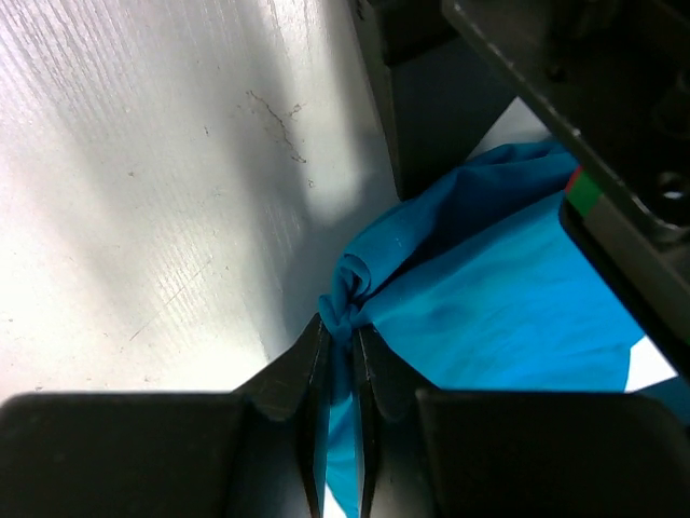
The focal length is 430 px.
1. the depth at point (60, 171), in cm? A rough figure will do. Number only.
12
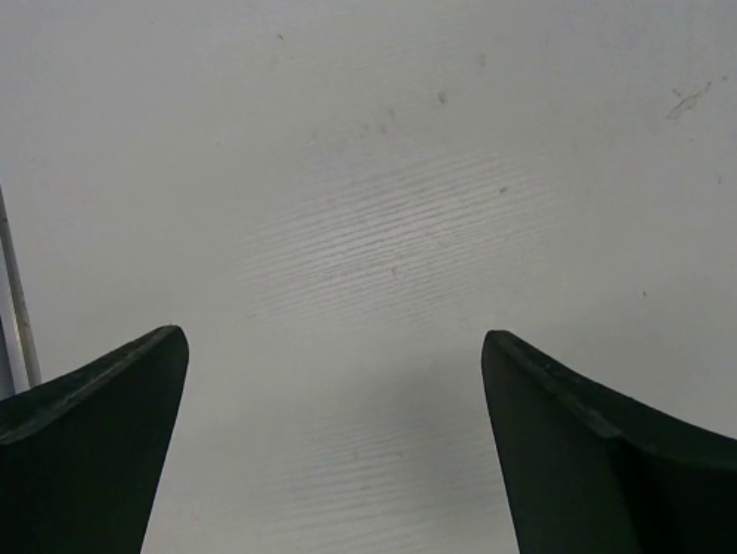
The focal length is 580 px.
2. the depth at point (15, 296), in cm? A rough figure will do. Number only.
36
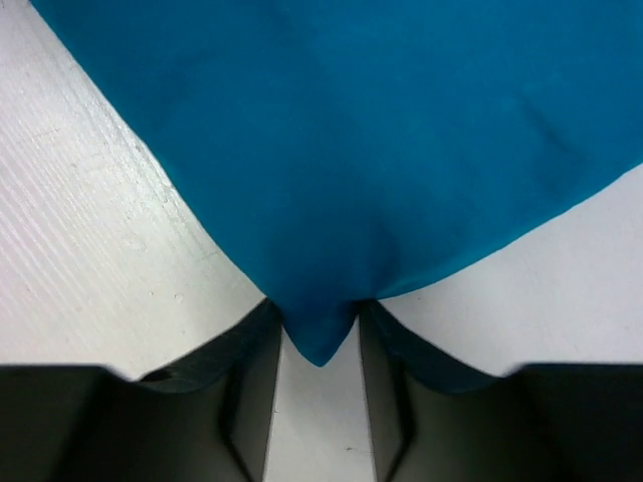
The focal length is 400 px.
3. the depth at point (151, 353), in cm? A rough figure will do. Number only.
16
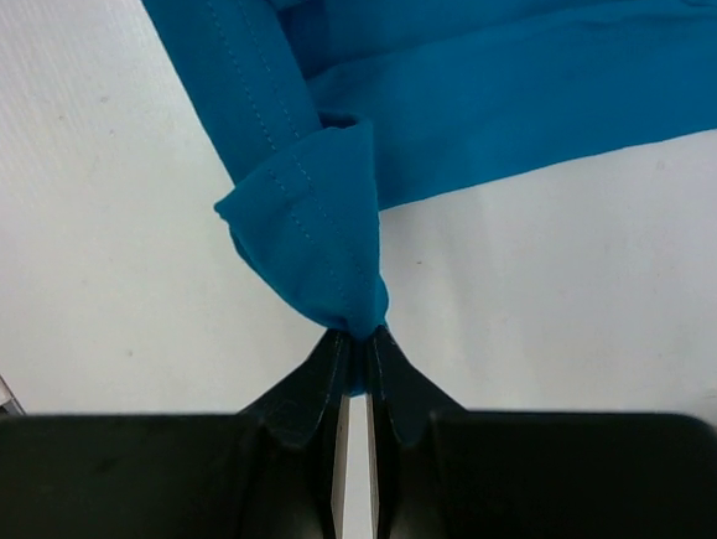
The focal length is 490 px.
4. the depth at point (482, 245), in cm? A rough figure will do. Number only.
28
